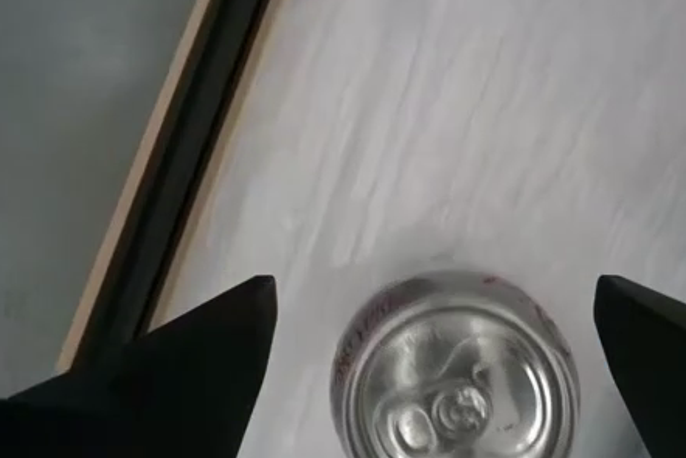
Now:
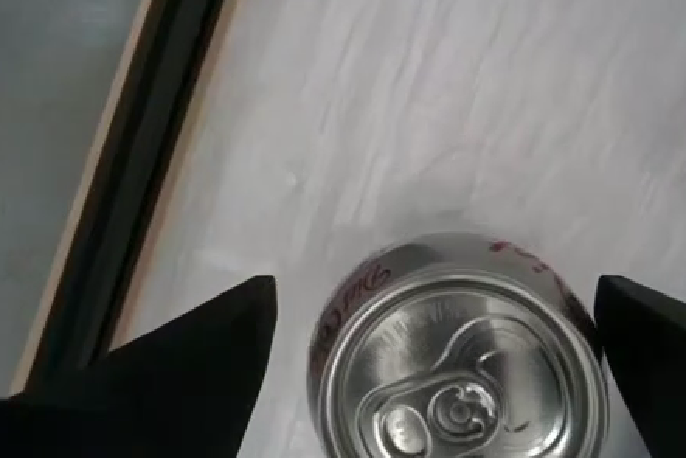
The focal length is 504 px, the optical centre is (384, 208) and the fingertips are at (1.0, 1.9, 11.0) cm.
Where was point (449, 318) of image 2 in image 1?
[450, 336]
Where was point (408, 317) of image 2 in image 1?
[418, 335]
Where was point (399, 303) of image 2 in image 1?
[411, 323]
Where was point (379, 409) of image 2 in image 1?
[393, 410]
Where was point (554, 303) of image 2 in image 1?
[535, 326]
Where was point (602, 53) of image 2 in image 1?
[578, 112]
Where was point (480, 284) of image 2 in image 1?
[476, 310]
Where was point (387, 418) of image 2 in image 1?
[399, 418]
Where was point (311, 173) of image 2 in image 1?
[314, 218]
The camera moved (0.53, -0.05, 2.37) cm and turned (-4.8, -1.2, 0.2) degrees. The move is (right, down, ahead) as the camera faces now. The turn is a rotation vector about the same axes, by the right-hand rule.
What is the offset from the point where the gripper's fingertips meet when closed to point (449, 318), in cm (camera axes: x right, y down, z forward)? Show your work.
In image 1: (450, 336)
Lens distortion: small
With the camera's turn undone = (450, 336) rotated by (4.8, 1.2, -0.2) degrees = (460, 292)
Parallax in y = 292 - 318 = -26 px
Pixels from centre = 292 - 208 = 84 px
Depth = (focal length × move down - pixels from centre × move ahead) / parallax = (504 × (-0.05) - 84 × 2.37) / (-26) = (-25.2 - 199.08) / (-26) = -224.28 / (-26) = 8.6 cm
Right of the camera = (x - centre x) × depth / focal length = (449 - 384) × 8.6 / 504 = 1.1 cm
Down from the camera = (y - centre y) × depth / focal length = (318 - 208) × 8.6 / 504 = 1.9 cm
Offset = (right, down, depth) - fingertips = (1.1, 1.9, 8.6) - (1.0, 1.9, 11.0) = (0.1, 0.0, -2.4) cm
If I closed now, would that point be between the fingertips? yes
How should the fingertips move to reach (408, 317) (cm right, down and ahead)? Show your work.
In image 1: (418, 335)
Lens distortion: small
With the camera's turn undone = (418, 335) rotated by (4.8, 1.2, -0.2) degrees = (428, 291)
Parallax in y = 291 - 317 = -26 px
Pixels from centre = 291 - 208 = 83 px
Depth = (focal length × move down - pixels from centre × move ahead) / parallax = (504 × (-0.05) - 83 × 2.37) / (-26) = (-25.2 - 196.71) / (-26) = -221.91 / (-26) = 8.5 cm
Right of the camera = (x - centre x) × depth / focal length = (408 - 384) × 8.5 / 504 = 0.4 cm
Down from the camera = (y - centre y) × depth / focal length = (317 - 208) × 8.5 / 504 = 1.8 cm
Offset = (right, down, depth) - fingertips = (0.4, 1.8, 8.5) - (1.0, 1.9, 11.0) = (-0.6, -0.1, -2.5) cm
If I closed now, would that point be between the fingertips? yes
